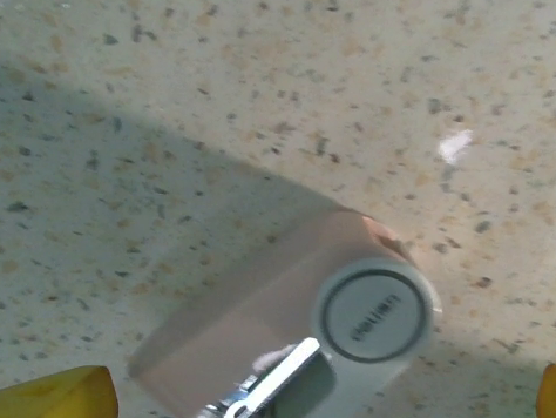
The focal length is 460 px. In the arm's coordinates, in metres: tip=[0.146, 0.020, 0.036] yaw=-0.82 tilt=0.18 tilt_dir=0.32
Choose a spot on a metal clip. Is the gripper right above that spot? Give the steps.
Metal clip: pixel (295, 369)
Going straight down, the gripper lands at: (325, 383)
Error right in the image: about -0.006 m
Error up in the image: about 0.000 m
Image right, in the arm's axes = (cos(yaw), sin(yaw)) = (cos(-0.82), sin(-0.82)) = (0.682, -0.731)
Image up, in the arm's axes = (-sin(yaw), cos(yaw)) = (0.731, 0.682)
Move = error right * image right + error up * image up = -0.006 * (0.682, -0.731) + 0.000 * (0.731, 0.682) = (-0.004, 0.004) m
Goal = tip + move = (0.146, 0.020) + (-0.004, 0.004) = (0.142, 0.024) m
Length of the move = sqrt((-0.004)^2 + 0.004^2) = 0.006 m
Lined up (within 0.02 m)? 0.006 < 0.02, so yes
